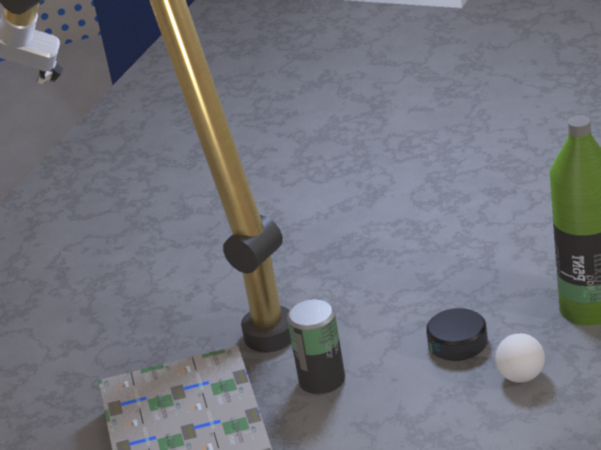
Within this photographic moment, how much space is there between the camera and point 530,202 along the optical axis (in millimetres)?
2749

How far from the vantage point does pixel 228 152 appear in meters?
2.370

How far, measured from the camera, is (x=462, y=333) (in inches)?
95.83

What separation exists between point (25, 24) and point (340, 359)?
0.636 m

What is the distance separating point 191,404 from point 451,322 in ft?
1.282

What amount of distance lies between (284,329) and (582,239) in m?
0.446

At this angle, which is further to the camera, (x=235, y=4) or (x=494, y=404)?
(x=235, y=4)

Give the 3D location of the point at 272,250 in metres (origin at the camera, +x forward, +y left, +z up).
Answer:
(2.451, 0.039, -0.036)

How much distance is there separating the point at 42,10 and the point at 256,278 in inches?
100.49

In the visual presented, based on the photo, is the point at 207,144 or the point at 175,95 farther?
the point at 175,95

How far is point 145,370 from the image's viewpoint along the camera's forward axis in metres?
2.427

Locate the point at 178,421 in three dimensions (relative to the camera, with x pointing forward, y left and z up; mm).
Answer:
(2323, 162, -262)

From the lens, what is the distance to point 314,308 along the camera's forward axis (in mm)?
2383

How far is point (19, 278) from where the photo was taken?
276.9cm

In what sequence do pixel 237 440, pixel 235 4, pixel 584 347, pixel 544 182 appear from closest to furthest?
pixel 237 440 → pixel 584 347 → pixel 544 182 → pixel 235 4

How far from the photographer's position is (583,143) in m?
2.333

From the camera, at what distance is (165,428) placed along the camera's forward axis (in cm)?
231.4

